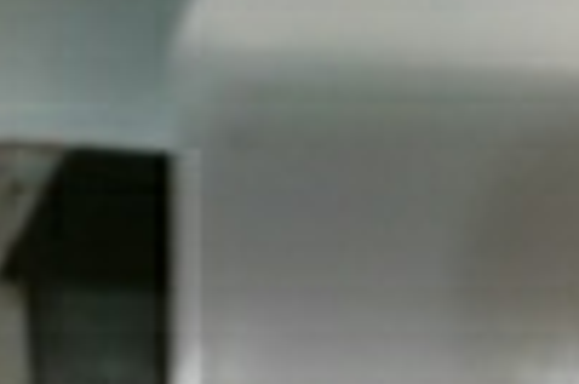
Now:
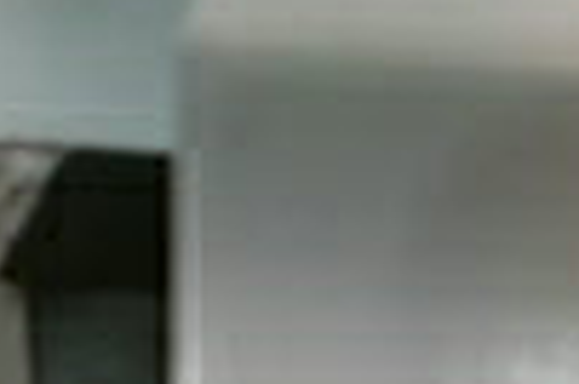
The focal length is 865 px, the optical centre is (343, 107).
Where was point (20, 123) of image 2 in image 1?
out of view
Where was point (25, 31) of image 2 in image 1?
out of view
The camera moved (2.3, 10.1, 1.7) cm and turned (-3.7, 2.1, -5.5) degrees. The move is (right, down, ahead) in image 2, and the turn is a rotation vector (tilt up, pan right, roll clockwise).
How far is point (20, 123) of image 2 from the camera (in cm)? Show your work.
Match in image 1: out of view, so can't triangulate
Depth by eye ~ 21.5 cm
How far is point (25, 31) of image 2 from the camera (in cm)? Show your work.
Match in image 1: out of view, so can't triangulate
Depth by eye ~ 20.2 cm
